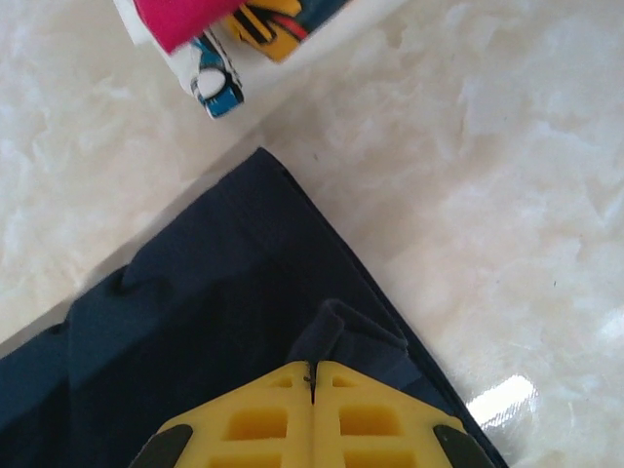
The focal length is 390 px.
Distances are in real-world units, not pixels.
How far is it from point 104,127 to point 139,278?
0.250ft

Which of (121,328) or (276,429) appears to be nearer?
(276,429)

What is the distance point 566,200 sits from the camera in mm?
160

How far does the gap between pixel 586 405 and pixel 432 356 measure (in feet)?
0.22

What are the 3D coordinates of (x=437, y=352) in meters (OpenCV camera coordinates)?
(0.055, 0.050, 0.167)

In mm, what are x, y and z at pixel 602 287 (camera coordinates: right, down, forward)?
(121, 20, 159)

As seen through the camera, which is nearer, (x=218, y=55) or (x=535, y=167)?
(x=218, y=55)

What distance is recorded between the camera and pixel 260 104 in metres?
0.18

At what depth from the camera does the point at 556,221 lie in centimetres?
16.1

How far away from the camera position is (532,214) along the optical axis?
162 millimetres

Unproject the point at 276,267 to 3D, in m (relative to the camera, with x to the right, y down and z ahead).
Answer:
(-0.016, 0.013, 0.170)

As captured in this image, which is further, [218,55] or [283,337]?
[283,337]

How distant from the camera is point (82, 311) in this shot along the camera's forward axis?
0.18m

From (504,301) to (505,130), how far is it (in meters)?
0.07

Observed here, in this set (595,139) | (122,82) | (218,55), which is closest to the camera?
(218,55)

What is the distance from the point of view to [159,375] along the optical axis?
177mm

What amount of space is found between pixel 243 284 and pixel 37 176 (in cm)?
12.0

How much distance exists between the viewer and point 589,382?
16.0 centimetres

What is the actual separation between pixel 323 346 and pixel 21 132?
0.617ft

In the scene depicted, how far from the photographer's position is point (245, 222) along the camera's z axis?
0.566 ft

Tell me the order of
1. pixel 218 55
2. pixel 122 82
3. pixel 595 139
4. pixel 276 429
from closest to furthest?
pixel 276 429 → pixel 218 55 → pixel 595 139 → pixel 122 82

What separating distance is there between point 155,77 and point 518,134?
0.549 ft

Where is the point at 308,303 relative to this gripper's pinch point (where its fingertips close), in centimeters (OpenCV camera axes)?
(-0.2, -0.7, 7.3)

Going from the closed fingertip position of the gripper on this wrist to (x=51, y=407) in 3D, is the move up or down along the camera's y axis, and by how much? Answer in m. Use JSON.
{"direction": "down", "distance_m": 0.047}

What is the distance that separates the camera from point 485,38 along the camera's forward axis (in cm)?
16.4

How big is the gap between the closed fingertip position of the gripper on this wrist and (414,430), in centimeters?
3.6

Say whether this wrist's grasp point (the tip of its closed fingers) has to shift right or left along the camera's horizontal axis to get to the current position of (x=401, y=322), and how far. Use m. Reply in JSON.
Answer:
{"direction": "right", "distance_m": 0.038}
